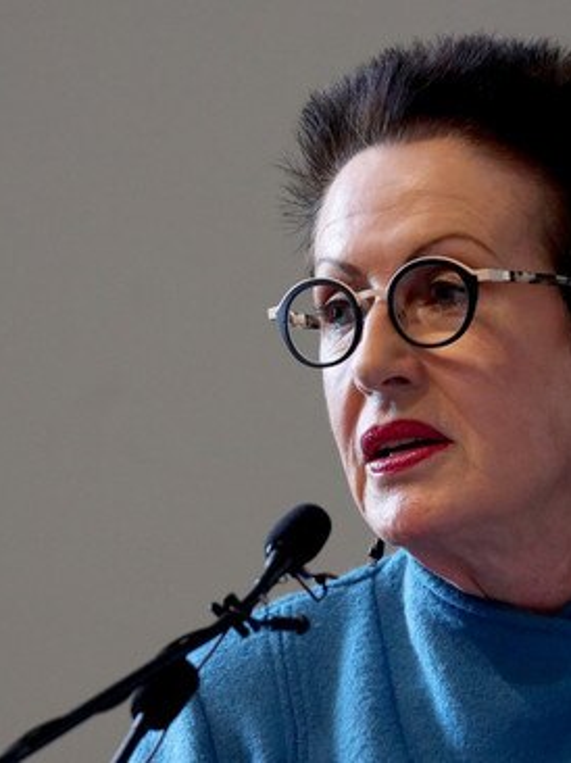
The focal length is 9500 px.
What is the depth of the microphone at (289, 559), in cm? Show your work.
Edge pixels: (291, 508), (262, 601)
Physical size parallel to the image plane ≈ 5.3 cm
Size in the image = sqrt((291 - 262)^2 + (601 - 508)^2) = 97 px
Depth = focal length * physical size / size in the image = 9500 * 5.3 / 97 = 519.1 cm
